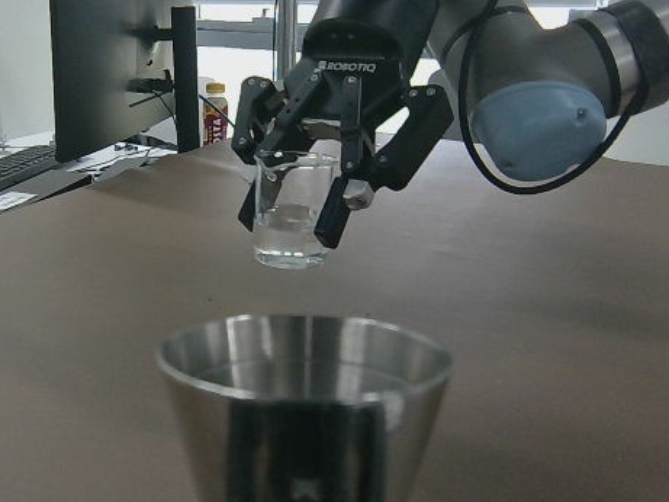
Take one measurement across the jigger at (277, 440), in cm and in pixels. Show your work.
Actual size ≈ 6.0 cm
Endpoints: (183, 440), (427, 440)
Size in the image = 427 - 183 = 244 px
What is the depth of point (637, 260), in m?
0.692
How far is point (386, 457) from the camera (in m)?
0.152
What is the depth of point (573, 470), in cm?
38.9
